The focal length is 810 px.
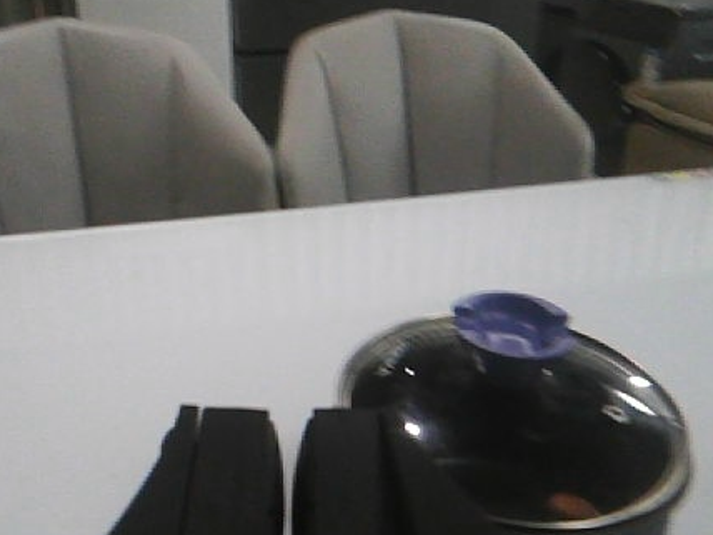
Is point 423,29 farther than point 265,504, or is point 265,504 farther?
point 423,29

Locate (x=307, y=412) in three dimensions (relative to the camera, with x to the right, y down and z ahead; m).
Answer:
(-0.035, 0.103, 0.577)

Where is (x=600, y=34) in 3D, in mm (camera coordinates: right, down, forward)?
(667, -642, 2332)

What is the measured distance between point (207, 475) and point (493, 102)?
126.0 cm

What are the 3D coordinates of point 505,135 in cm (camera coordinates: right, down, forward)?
(23.0, -20.5, 129.8)

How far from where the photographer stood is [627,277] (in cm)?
81.0

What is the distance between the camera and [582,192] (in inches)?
41.05

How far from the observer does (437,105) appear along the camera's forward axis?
51.47 inches

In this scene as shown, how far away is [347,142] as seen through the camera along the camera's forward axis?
1255 millimetres

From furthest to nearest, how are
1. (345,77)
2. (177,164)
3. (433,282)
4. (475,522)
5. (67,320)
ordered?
(345,77) > (177,164) > (433,282) > (67,320) > (475,522)

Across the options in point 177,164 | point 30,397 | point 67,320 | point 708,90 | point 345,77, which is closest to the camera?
point 30,397

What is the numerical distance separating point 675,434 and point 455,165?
0.942 metres

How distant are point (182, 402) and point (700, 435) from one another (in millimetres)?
358

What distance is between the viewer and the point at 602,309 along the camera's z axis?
29.29 inches

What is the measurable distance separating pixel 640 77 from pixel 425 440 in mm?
1976

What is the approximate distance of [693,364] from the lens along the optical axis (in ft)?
2.167

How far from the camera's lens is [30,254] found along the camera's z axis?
2.667 feet

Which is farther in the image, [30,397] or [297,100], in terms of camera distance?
[297,100]

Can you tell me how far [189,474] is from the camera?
0.097 metres

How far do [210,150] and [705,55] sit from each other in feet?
4.886

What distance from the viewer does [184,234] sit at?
2.884ft

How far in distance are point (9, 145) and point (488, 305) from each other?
881mm

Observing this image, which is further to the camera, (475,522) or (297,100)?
(297,100)
